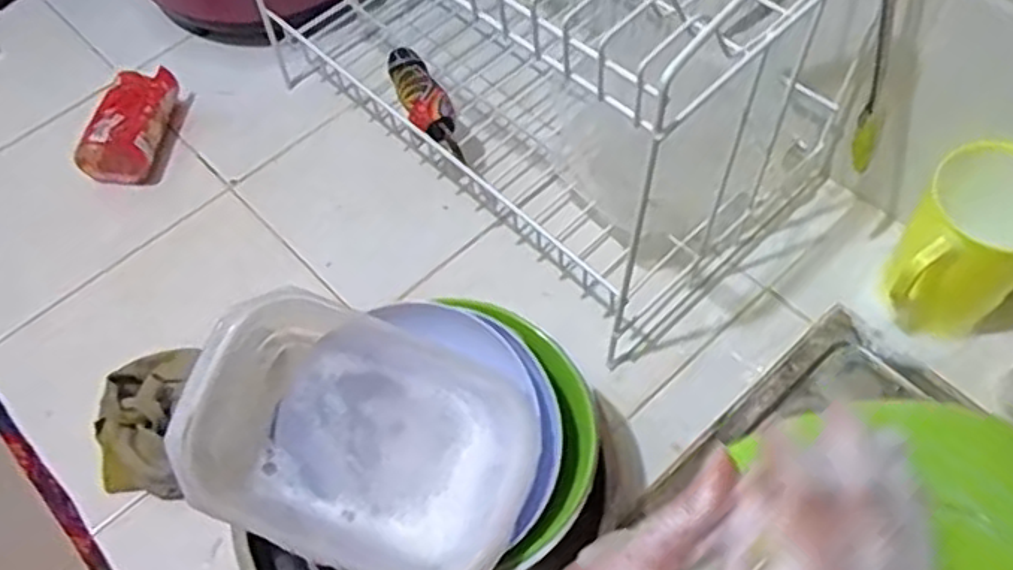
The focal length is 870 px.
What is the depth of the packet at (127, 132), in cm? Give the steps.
Edge pixels: (162, 66), (118, 184)
Real size ≈ 11.4 cm
Size in pixels = √((162 - 118)² + (184 - 66)²) = 126 px
Depth = focal length · real size / size in pixels = 870 · 11.4 / 126 = 78.7 cm
